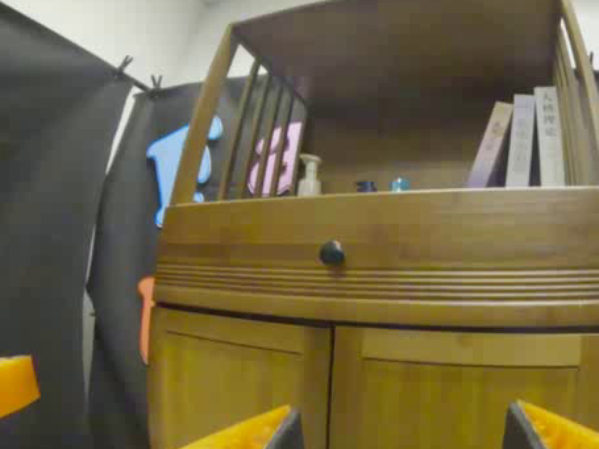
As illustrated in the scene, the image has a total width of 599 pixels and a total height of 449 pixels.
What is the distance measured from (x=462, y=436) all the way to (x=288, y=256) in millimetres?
270

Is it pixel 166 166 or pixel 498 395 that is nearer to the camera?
pixel 498 395

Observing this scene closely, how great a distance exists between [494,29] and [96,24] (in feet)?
6.31

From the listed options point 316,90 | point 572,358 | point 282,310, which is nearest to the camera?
point 572,358

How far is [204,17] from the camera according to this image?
246.5 cm

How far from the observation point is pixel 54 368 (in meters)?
0.86

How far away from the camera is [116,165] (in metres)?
1.19

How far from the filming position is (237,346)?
0.45 meters

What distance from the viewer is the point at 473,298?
0.35 meters

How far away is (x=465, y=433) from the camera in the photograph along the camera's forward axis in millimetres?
319

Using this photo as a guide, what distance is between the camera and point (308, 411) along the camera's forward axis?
393 millimetres

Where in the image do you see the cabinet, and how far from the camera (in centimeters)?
[387,249], 40.5 centimeters

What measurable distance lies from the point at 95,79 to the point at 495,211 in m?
1.28

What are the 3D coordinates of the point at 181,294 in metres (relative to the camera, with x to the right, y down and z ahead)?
(-0.148, 0.093, 0.500)

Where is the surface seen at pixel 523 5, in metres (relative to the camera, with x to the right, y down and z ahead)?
(0.335, -0.416, 0.533)

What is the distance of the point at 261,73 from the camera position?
0.94 metres

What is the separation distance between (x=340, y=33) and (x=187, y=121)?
0.68m

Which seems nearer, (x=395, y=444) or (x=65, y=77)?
(x=395, y=444)
